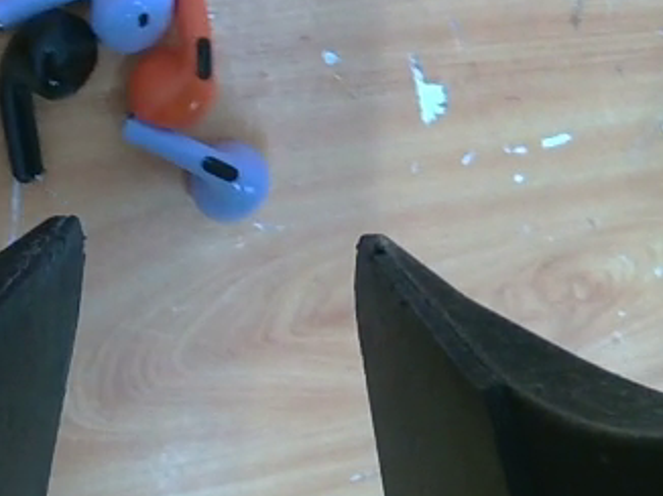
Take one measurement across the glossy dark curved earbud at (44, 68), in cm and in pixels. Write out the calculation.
Real size ≈ 2.8 cm
Opposite edges: (7, 146), (72, 13)
Size in pixels = √((72 - 7)² + (146 - 13)²) = 148 px
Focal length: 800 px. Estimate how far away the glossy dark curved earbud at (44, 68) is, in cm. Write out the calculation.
Distance from the camera = focal length · real size / size in pixels = 800 · 2.8 / 148 = 15.1 cm
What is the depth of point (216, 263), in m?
0.176
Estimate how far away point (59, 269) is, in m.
0.129
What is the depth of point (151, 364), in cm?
18.0
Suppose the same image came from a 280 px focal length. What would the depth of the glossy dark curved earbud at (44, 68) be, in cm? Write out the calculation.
Distance from the camera = focal length · real size / size in pixels = 280 · 2.8 / 148 = 5.3 cm
